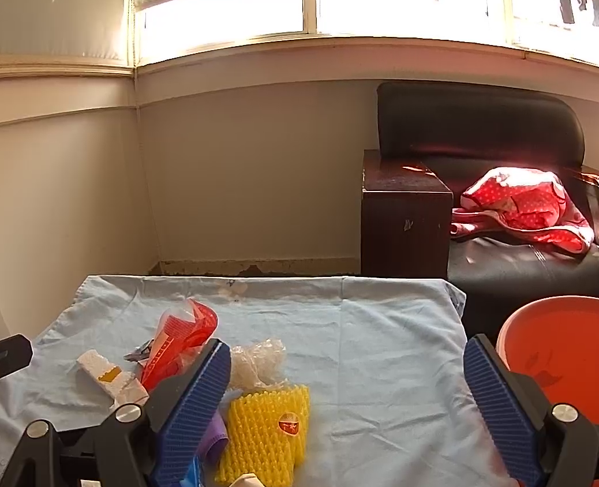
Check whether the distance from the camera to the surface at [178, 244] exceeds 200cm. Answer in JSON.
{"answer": false}

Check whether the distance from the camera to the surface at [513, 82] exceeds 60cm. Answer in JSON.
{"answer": true}

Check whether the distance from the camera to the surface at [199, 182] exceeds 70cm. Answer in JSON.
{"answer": true}

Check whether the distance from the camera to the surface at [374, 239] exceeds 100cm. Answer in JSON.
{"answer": false}

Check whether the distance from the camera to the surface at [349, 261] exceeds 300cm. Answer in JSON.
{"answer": false}

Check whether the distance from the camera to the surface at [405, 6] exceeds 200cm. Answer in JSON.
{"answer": false}

